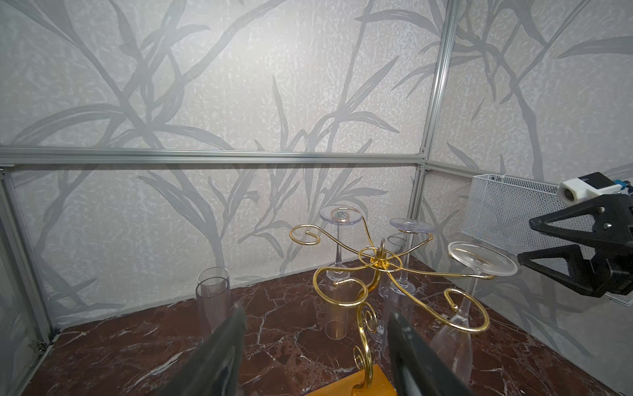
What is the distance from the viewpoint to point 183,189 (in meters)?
0.601

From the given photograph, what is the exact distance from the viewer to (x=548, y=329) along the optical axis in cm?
63.4

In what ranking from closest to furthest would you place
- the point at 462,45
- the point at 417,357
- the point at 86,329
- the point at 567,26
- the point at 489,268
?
the point at 417,357, the point at 489,268, the point at 86,329, the point at 567,26, the point at 462,45

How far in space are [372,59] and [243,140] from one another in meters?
0.495

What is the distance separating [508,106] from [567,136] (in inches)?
6.71

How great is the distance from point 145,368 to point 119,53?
62.4 cm

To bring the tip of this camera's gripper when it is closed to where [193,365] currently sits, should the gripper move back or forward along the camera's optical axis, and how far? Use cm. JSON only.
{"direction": "back", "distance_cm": 2.9}

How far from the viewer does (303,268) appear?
2.776 ft

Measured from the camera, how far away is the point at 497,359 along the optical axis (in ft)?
1.745

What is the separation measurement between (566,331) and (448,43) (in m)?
0.922

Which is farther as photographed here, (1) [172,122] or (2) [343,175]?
(2) [343,175]

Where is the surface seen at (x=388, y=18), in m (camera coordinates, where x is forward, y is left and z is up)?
(0.720, -0.237, 0.544)

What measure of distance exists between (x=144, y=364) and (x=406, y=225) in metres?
0.595

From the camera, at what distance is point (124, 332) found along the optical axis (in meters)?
0.530

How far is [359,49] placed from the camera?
27.93 inches

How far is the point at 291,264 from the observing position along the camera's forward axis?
0.820 meters

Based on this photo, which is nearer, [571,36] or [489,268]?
[489,268]

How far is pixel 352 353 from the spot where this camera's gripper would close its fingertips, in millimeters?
526

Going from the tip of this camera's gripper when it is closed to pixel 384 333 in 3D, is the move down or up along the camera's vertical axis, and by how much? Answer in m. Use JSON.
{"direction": "down", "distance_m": 0.277}

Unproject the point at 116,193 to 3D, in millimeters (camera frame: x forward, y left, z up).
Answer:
(538, 483, 9)

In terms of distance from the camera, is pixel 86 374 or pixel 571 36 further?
pixel 571 36

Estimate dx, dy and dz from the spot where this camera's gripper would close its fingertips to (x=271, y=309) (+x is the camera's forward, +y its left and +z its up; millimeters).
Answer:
(535, 125, -245)

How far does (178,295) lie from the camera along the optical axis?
0.660m

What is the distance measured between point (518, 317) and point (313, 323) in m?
0.653

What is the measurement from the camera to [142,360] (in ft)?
1.557

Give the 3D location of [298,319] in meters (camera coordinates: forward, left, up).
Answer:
(0.603, 0.047, -0.310)

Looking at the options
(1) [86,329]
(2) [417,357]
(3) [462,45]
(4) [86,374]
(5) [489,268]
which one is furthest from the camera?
(3) [462,45]
